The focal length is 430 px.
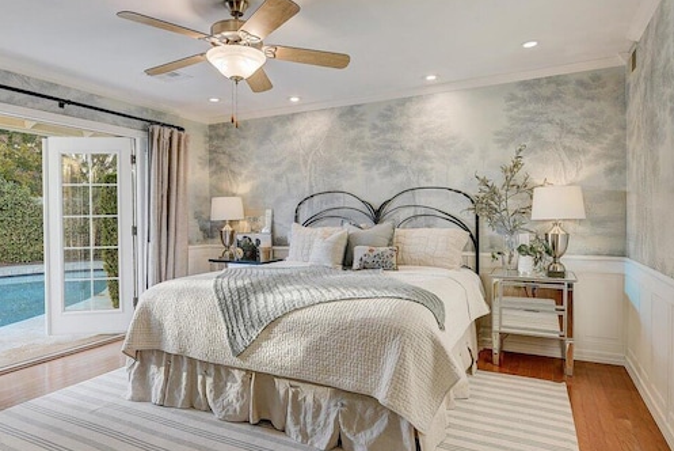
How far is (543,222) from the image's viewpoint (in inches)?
154

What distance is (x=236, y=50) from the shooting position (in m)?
2.34

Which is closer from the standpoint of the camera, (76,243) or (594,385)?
(594,385)

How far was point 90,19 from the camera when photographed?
2695mm

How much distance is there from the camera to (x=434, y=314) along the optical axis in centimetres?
235

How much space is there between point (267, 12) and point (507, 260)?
9.89 feet

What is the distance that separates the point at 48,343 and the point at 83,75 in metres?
2.77

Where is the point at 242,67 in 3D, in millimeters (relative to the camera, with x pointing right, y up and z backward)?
(-547, 903, -2396)

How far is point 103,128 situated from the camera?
4204mm

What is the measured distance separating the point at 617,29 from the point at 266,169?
3.59 meters

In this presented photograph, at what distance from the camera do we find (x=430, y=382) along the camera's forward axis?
2.14 meters

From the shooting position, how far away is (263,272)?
3221 mm

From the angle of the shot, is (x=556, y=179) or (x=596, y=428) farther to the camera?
(x=556, y=179)

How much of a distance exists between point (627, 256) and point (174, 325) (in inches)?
140

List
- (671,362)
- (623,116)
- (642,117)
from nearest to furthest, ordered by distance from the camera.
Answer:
(671,362) < (642,117) < (623,116)

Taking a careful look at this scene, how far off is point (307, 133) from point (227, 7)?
2422mm

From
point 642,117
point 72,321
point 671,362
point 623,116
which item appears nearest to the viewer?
point 671,362

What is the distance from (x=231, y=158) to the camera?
17.7ft

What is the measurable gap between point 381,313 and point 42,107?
3520 mm

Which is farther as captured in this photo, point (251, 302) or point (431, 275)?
point (431, 275)

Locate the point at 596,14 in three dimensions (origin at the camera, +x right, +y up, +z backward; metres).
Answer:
(1.68, 1.37, -2.85)

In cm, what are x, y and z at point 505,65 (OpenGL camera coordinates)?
(145, 139, -378)

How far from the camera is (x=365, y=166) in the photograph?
464 cm
